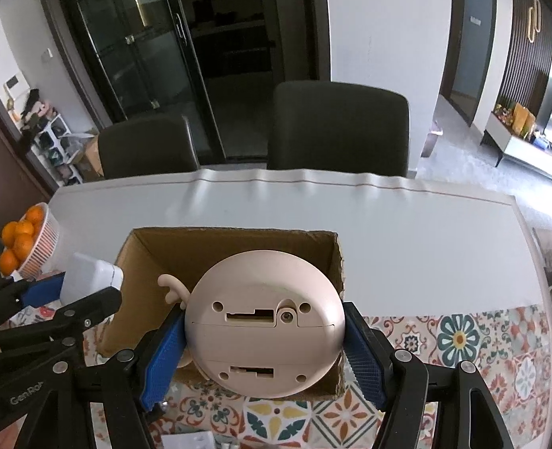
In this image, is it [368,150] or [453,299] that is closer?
[453,299]

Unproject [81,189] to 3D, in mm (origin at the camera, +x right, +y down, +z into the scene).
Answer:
(-616, -124, 597)

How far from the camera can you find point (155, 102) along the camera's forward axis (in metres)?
1.37

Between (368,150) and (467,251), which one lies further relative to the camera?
(368,150)

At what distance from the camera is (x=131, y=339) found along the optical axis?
0.23m

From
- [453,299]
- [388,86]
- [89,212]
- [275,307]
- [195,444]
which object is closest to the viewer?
[275,307]

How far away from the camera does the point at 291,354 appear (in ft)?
0.29

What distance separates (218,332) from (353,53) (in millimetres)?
1270

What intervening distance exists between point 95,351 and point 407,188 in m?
0.69

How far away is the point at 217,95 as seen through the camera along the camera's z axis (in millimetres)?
2543

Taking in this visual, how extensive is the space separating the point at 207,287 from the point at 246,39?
3304 millimetres

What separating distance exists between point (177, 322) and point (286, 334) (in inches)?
1.77

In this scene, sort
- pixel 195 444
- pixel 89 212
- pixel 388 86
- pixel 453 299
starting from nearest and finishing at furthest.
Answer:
pixel 195 444 → pixel 453 299 → pixel 89 212 → pixel 388 86

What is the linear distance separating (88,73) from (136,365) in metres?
1.91

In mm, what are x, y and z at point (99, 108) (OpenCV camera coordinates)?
(-1239, -862, 1279)

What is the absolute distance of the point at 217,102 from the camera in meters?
2.40

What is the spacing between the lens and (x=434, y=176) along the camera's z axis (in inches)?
59.59

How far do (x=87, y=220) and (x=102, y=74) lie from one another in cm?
135.3

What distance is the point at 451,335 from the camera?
0.916 feet

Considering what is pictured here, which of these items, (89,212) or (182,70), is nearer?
(89,212)

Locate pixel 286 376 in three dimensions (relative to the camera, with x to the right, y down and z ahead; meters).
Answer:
(0.005, 0.062, 0.087)

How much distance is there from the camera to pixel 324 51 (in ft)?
3.08

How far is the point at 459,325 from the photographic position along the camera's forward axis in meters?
0.28
